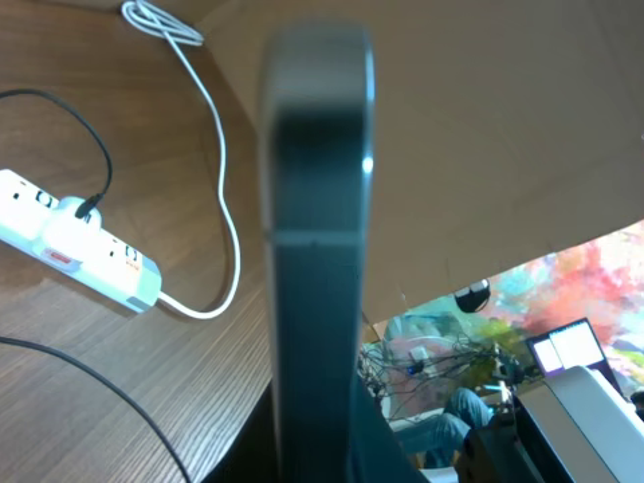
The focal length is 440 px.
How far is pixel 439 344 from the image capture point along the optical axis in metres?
2.544

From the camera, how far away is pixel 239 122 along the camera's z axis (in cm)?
91.0

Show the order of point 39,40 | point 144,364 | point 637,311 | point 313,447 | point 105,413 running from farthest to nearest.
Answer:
point 637,311 → point 39,40 → point 144,364 → point 105,413 → point 313,447

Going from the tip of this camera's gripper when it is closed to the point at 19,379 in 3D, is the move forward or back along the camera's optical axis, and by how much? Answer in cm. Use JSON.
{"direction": "forward", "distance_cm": 27.9}

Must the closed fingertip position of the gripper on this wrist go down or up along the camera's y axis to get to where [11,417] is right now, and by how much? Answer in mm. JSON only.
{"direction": "down", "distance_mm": 113}

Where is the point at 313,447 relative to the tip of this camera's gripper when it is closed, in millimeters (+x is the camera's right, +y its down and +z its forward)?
(0, -6, -35)

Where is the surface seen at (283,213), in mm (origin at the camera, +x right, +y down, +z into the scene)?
(-4, -3, 44)

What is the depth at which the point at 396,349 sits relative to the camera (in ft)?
8.541

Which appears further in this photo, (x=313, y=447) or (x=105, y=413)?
(x=105, y=413)

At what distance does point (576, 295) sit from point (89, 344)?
249.0cm

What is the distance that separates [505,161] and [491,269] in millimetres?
235

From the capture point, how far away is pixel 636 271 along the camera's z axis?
7.319ft

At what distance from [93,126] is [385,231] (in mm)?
606

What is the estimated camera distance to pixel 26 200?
41.4 cm

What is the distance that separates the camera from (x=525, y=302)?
241.5cm

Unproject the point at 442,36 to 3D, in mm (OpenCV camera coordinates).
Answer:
(221, -378, 800)

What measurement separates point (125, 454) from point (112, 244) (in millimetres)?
219

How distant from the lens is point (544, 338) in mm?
2330

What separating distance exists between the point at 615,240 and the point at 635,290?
0.990 feet

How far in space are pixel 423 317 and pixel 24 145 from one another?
7.604 ft

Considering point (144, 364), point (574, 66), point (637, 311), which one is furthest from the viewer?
point (637, 311)

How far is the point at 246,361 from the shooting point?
24.89 inches

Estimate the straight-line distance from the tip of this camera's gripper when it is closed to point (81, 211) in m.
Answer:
0.399

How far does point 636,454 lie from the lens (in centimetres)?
10.8

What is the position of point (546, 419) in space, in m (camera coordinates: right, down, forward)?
(0.064, 0.051, 0.123)

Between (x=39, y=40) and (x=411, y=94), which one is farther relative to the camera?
(x=411, y=94)
